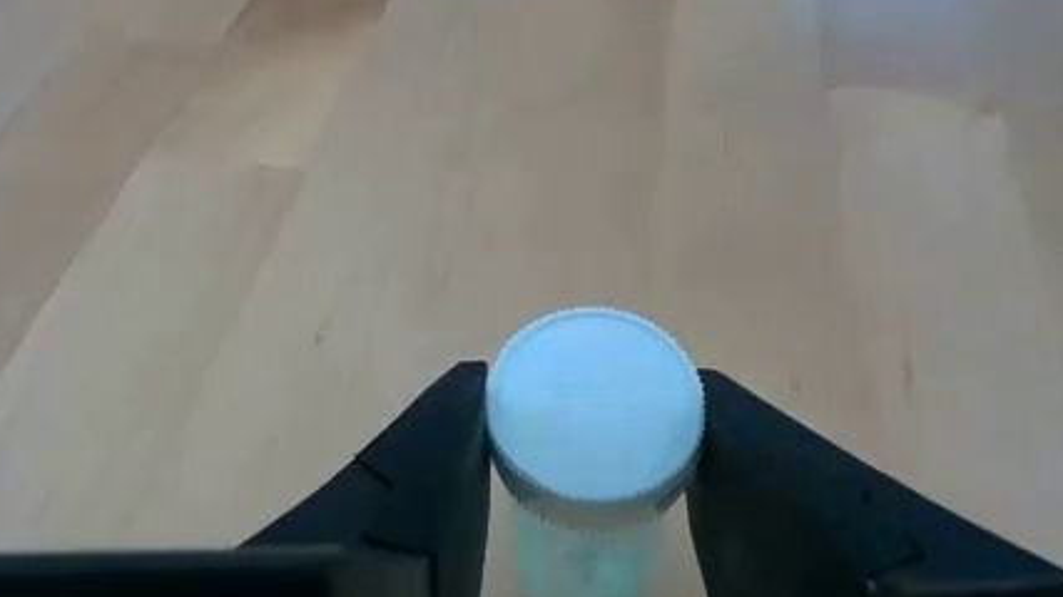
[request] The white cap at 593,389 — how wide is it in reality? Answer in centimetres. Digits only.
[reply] 2.5
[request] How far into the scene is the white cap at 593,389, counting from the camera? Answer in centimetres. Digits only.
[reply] 9.8
